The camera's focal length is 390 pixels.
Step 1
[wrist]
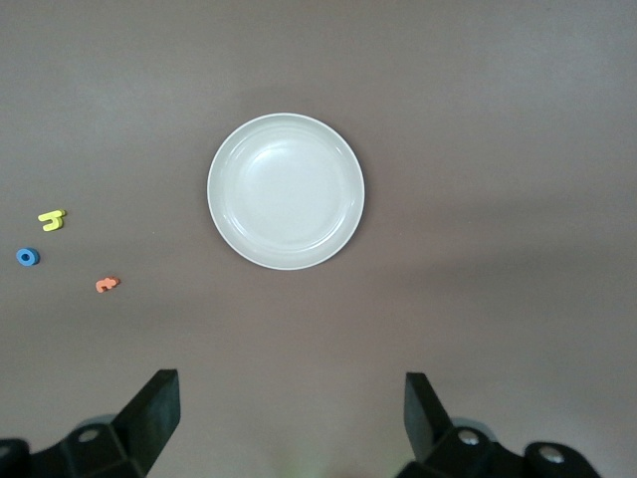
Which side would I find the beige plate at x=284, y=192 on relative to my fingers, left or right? My answer: left.
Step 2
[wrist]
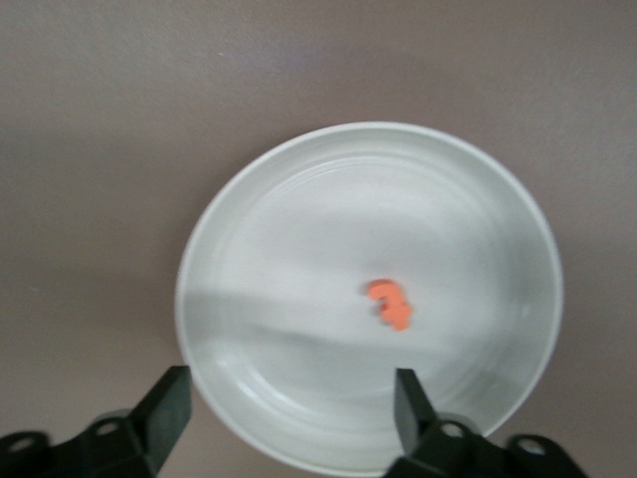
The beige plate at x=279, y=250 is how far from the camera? I'd estimate 0.209 metres.
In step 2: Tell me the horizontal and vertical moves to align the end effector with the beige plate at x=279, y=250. Move 0.011 metres left and 0.049 metres up.
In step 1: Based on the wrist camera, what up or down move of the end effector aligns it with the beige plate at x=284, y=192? About 0.082 metres up.
